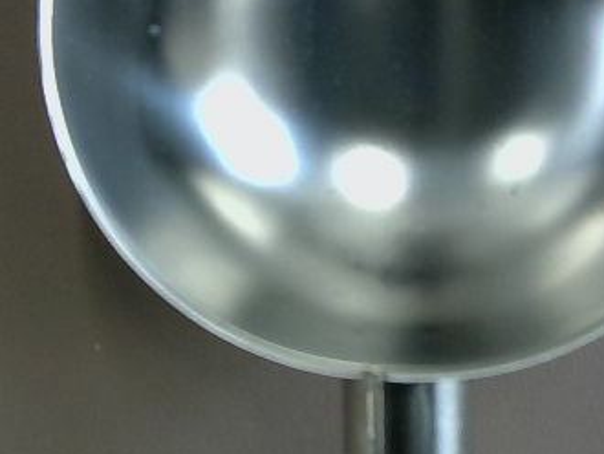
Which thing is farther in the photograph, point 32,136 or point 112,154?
point 32,136

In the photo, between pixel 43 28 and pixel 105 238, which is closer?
pixel 43 28

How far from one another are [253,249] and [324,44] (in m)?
0.035

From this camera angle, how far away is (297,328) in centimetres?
11.9

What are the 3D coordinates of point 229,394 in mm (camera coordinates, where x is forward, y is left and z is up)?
(169, 14, -33)

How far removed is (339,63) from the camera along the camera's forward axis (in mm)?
133

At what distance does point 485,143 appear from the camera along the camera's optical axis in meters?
0.127

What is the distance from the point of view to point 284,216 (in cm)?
12.8

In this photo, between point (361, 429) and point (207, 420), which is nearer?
point (361, 429)

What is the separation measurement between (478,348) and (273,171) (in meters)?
0.040

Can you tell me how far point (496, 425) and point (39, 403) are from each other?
9.1 centimetres

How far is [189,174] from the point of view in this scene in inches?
4.88

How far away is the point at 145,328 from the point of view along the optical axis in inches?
6.55

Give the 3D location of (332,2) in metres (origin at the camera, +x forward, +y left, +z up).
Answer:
(0.133, -0.005, 0.036)

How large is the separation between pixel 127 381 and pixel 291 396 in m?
0.033

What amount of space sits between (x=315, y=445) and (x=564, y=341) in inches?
2.69

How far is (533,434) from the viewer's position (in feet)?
0.549

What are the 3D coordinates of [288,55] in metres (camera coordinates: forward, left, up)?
(0.132, 0.002, 0.027)

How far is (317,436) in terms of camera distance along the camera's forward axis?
0.557ft

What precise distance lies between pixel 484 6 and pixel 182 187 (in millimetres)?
53

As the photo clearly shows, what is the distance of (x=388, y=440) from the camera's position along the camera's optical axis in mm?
114
